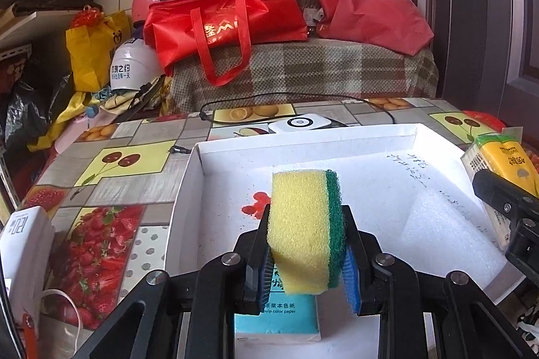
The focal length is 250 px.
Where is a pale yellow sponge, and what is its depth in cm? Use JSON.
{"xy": [299, 216], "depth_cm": 9.2}
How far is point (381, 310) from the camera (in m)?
0.063
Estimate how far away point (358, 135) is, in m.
0.308
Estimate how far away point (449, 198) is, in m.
0.241
